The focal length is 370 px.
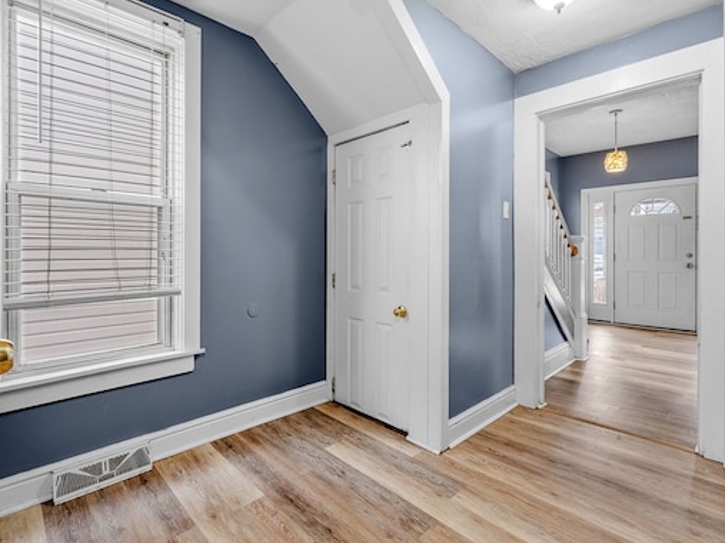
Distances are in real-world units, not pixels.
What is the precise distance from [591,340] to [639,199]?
93.6 inches

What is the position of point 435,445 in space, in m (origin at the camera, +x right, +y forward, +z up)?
(0.41, 2.19, -0.99)

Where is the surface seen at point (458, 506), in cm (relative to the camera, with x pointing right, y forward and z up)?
(42, 174, -105)

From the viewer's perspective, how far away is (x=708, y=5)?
7.30ft

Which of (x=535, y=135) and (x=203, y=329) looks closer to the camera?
(x=203, y=329)

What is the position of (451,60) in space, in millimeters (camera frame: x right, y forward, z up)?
(539, 2325, 1307)

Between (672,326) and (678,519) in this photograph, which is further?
(672,326)

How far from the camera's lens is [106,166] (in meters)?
1.76

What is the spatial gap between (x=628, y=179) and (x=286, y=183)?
5.65 metres

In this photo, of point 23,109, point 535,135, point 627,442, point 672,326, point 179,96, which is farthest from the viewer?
point 672,326

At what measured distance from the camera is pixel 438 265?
219 cm

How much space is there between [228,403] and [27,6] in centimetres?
220

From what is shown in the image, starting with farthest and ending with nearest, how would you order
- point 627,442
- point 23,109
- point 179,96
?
point 627,442 > point 179,96 > point 23,109

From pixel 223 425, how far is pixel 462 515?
1.37m

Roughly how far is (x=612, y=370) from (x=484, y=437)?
2.19 m

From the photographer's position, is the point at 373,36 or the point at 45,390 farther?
the point at 373,36

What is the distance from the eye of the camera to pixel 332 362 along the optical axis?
2.79 meters

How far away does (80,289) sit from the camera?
1.67 meters

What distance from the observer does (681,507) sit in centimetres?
182

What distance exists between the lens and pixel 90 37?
5.55 feet

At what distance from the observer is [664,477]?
2.05 meters

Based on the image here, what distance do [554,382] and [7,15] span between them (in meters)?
4.31

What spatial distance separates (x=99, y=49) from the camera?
172cm
